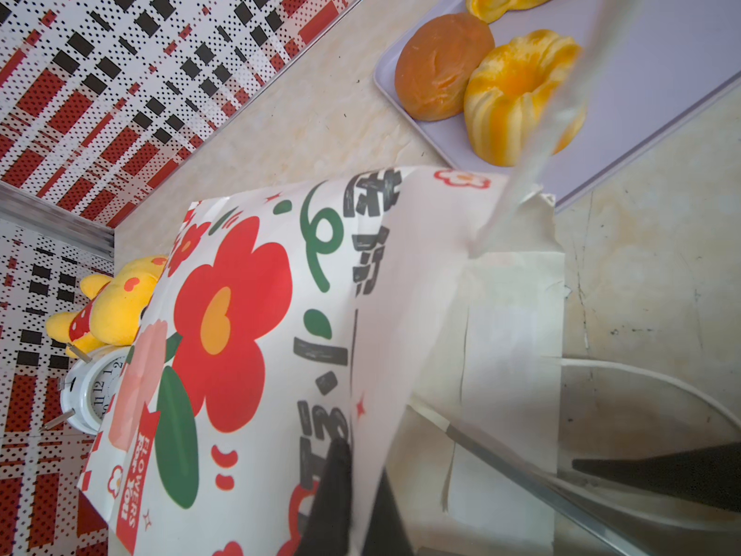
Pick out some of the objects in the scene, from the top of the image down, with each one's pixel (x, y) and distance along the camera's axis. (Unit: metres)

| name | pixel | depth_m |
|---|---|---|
| brown bread bun | [434, 69] | 0.278 |
| yellow ring-shaped bread | [506, 96] | 0.238 |
| yellow plush toy | [112, 316] | 0.319 |
| white alarm clock | [88, 389] | 0.293 |

